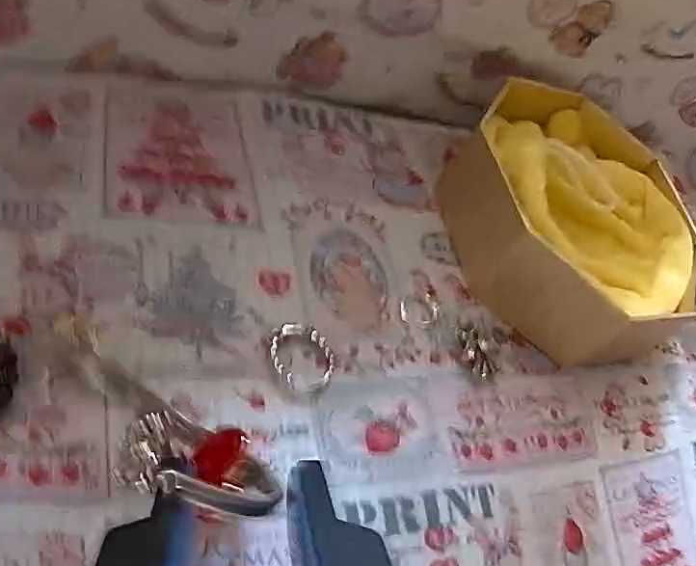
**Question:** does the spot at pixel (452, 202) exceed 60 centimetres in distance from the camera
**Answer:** No

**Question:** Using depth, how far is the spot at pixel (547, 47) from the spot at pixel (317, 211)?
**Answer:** The distance is about 15 centimetres.

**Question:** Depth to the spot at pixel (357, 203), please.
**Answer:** 22 centimetres.

